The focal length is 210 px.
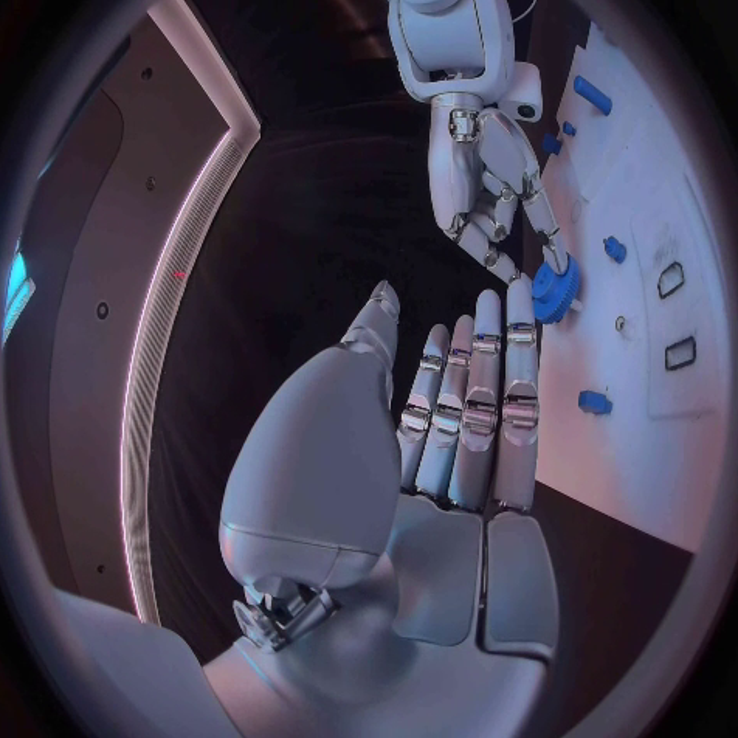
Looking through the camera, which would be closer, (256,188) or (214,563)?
(214,563)

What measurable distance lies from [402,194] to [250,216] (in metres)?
0.816

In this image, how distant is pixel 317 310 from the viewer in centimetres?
74.6

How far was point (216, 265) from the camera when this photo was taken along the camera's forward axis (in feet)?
3.157

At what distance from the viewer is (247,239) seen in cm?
90.8

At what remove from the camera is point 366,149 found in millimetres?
767

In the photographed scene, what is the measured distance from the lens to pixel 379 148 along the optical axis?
750mm

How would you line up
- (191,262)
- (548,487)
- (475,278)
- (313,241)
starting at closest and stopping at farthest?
(548,487), (475,278), (313,241), (191,262)

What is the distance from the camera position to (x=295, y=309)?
0.773 m

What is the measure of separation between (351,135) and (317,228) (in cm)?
47.9

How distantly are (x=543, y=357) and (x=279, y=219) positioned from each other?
107.1cm

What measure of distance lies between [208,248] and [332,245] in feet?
3.039

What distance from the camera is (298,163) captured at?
2.873ft

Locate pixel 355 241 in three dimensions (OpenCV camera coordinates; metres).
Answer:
(-0.050, -0.383, 0.735)

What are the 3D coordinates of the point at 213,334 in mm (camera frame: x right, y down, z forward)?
(-797, -143, 901)

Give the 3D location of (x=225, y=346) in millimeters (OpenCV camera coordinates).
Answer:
(-681, -86, 865)

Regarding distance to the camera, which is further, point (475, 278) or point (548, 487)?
point (475, 278)

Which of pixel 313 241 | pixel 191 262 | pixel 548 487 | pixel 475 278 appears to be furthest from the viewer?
pixel 191 262

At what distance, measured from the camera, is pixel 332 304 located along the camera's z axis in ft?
2.402

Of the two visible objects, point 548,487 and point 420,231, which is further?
point 420,231

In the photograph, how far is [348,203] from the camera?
2.500ft

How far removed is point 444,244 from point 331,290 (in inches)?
16.61

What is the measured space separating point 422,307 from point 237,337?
79.2cm
